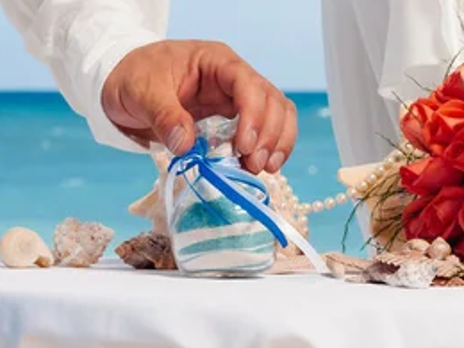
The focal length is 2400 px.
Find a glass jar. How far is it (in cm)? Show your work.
Position in the image: (218, 223)
Edge pixels: (200, 122), (234, 275)
Size in the image = √((234 − 200)² + (275 − 122)²) = 157 px
Actual size ≈ 10.9 cm
Distance = focal length × actual size ÷ size in the image = 2400 × 10.9 ÷ 157 = 166.6 cm
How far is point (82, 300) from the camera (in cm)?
153.8
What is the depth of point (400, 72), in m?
2.45
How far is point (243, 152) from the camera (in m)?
1.62
